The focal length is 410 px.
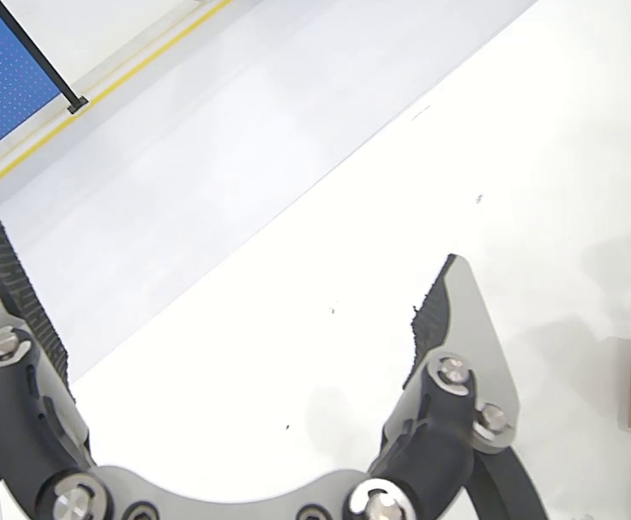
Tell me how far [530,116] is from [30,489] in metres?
0.52

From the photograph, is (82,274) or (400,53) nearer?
(82,274)

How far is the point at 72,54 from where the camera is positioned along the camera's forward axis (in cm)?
220.0

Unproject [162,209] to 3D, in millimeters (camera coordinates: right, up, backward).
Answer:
(-610, 203, -1577)

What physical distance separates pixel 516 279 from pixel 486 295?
0.090 ft

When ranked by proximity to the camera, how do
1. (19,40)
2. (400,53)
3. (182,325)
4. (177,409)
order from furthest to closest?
1. (19,40)
2. (400,53)
3. (182,325)
4. (177,409)

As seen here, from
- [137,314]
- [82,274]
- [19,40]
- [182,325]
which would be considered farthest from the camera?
[19,40]

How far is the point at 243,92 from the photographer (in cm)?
187.2

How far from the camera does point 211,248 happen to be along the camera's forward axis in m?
1.41

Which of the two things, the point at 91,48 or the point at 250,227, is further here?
the point at 91,48

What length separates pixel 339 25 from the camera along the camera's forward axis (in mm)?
1966

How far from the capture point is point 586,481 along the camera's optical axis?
0.961ft

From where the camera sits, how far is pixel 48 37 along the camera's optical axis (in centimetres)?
204.9

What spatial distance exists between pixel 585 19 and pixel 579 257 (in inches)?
13.35

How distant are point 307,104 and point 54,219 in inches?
49.98

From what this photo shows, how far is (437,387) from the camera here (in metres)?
0.09

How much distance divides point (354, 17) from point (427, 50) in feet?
1.61

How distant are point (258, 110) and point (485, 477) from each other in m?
1.85

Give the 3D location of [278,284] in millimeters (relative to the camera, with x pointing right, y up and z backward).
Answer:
(-38, -26, -428)

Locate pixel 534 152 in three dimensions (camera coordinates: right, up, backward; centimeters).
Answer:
(21.1, 10.5, -44.2)

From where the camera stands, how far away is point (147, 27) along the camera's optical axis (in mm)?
2436

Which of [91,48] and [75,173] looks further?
[91,48]

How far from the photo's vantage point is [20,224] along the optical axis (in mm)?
1764
